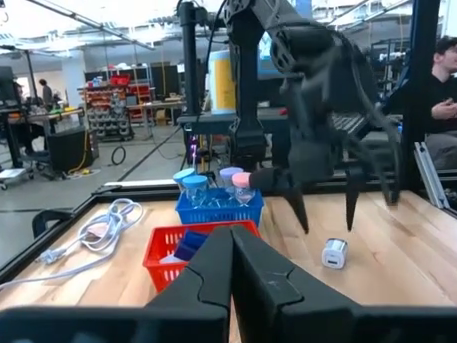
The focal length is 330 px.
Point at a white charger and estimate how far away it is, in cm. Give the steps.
Pixel: (334, 252)
Opposite edges: (332, 268), (336, 239)
Apparent span = √((336 − 332)² + (268 − 239)²) = 29 px
Physical span ≈ 4.0 cm
Depth = focal length × physical span / apparent span = 330 × 4.0 / 29 = 45.5 cm
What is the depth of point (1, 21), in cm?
462.6
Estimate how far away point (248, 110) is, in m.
0.682
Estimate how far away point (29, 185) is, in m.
3.950
